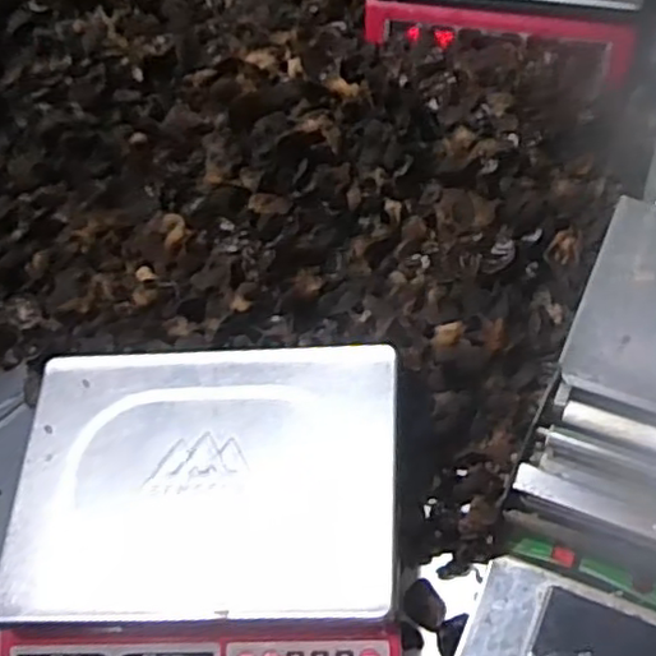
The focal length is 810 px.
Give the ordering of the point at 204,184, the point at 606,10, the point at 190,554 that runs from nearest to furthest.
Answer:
the point at 190,554 < the point at 204,184 < the point at 606,10

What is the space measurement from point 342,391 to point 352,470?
0.066m

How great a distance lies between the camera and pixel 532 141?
782 mm

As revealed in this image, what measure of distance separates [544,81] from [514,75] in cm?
3.3

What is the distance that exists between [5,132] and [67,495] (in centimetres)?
40.8

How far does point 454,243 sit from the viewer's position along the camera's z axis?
0.710 meters

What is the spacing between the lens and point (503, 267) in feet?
2.287

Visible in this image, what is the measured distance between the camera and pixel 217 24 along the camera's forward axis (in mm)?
943

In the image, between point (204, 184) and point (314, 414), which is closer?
point (314, 414)

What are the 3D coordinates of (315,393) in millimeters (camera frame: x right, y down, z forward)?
(-8, 54, 645)

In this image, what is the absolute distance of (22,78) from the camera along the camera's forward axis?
82.1 centimetres

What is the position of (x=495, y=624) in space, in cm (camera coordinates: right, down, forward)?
(11.5, 20.3, 53.3)

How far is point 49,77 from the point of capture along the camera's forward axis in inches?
32.07

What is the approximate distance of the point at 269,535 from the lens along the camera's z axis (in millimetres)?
595

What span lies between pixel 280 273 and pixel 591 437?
1.088 feet

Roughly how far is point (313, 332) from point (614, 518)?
32.2 cm

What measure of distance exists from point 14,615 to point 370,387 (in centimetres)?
30.5

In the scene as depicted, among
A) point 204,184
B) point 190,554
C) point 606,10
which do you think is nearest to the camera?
point 190,554

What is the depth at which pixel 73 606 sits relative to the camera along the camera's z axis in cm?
58.6

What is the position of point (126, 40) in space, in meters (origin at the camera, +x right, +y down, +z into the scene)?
(-0.188, -0.272, 0.825)

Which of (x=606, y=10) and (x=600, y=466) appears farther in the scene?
(x=606, y=10)

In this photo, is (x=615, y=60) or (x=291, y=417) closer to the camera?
(x=291, y=417)

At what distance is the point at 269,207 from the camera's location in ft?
2.464
